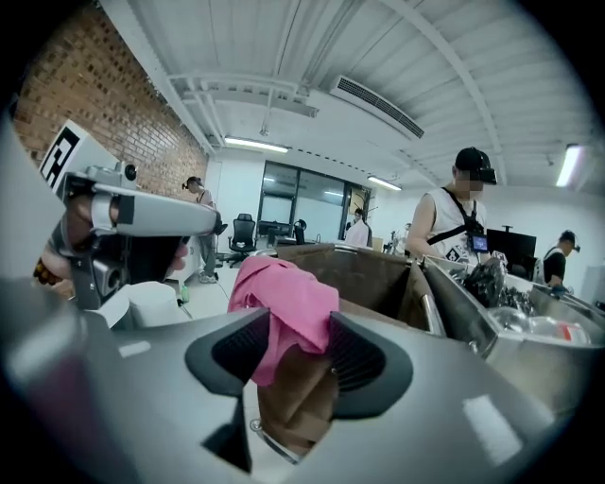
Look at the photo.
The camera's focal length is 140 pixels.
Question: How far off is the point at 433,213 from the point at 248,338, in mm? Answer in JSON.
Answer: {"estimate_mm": 952}

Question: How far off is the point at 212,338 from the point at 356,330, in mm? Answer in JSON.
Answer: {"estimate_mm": 70}

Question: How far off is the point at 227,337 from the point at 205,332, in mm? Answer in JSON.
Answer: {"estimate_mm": 11}

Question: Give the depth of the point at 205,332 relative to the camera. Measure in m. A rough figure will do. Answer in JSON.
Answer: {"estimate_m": 0.05}

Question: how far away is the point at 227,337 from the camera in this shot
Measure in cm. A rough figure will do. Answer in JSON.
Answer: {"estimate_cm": 5}

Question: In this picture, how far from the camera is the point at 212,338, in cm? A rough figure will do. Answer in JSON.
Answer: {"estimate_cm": 5}

